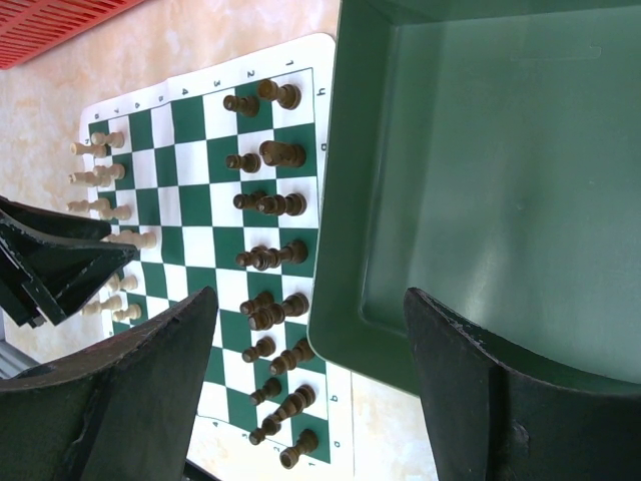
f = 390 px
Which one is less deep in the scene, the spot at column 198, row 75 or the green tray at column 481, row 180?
In this photo, of the spot at column 198, row 75 and the green tray at column 481, row 180, the one closer to the camera is the green tray at column 481, row 180.
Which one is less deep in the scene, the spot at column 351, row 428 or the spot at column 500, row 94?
In this photo, of the spot at column 351, row 428 and the spot at column 500, row 94, the one closer to the camera is the spot at column 500, row 94.
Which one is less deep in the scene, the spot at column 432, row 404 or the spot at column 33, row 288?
In this photo, of the spot at column 432, row 404 and the spot at column 33, row 288, the one closer to the camera is the spot at column 432, row 404.
